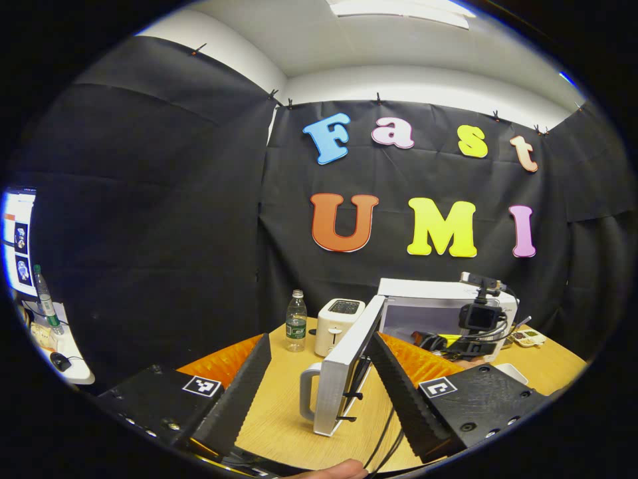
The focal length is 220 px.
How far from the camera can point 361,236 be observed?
901 mm

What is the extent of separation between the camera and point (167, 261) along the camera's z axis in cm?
61.4

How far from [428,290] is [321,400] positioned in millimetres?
449

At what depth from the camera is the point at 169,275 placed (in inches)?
24.36

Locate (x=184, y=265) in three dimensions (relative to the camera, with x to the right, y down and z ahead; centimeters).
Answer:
(-50.2, 10.9, 67.2)

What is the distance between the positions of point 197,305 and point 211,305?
0.218 feet

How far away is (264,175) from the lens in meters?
1.005

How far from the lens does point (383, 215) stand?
892 mm

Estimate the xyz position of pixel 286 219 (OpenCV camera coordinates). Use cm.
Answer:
(-14.9, -10.2, 96.5)

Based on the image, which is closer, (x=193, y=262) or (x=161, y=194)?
(x=161, y=194)

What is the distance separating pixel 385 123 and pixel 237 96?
76.9cm

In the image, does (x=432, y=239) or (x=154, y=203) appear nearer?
(x=154, y=203)

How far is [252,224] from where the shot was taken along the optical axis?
94.4cm

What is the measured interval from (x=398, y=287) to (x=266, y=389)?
459mm

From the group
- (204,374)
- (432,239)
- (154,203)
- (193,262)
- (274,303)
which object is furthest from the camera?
(274,303)

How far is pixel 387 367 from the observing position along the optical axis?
103 mm

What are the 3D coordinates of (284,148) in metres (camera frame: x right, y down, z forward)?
(-0.186, -0.544, 1.011)

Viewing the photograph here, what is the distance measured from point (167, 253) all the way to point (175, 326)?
1.066ft

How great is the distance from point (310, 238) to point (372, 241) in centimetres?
27.5

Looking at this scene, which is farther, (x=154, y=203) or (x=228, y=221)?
(x=228, y=221)

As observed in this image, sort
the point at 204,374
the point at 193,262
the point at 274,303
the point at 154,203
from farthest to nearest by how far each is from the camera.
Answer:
the point at 274,303 > the point at 193,262 > the point at 154,203 > the point at 204,374

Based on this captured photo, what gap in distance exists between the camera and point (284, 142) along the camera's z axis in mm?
1013

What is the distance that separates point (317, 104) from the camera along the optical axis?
1.001 metres
